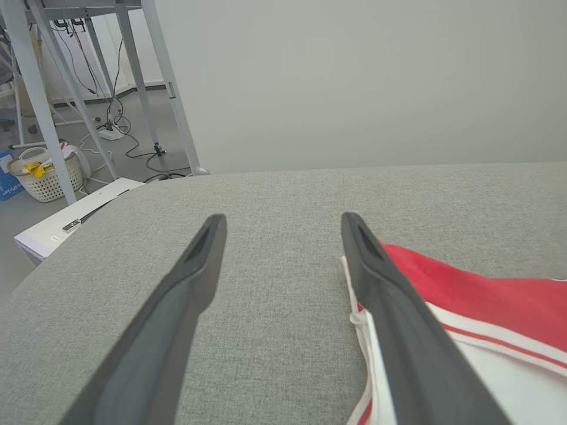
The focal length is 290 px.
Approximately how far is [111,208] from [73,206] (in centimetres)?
49.1

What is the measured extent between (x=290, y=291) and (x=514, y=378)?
0.143 m

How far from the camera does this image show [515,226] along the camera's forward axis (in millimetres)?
265

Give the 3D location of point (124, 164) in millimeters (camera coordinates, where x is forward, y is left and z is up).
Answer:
(1400, 792, 238)

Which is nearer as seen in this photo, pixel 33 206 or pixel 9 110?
pixel 33 206

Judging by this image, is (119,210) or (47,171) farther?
(47,171)

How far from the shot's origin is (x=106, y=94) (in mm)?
2386

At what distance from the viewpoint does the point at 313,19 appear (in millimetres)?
443

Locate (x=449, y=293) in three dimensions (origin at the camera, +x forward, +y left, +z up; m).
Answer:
(0.198, -0.111, -0.054)

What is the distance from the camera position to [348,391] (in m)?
0.172

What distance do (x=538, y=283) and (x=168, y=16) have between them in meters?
0.581

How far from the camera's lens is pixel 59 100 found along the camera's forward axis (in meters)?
2.574

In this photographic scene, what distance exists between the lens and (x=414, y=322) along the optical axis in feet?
0.222

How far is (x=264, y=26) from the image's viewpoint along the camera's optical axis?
0.453m

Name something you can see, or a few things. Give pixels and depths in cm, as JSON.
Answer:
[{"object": "white basket", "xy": [46, 176], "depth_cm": 108.8}]

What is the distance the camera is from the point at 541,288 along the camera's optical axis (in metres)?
0.196

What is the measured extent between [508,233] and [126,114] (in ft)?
8.173

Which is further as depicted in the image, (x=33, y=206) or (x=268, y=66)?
(x=33, y=206)
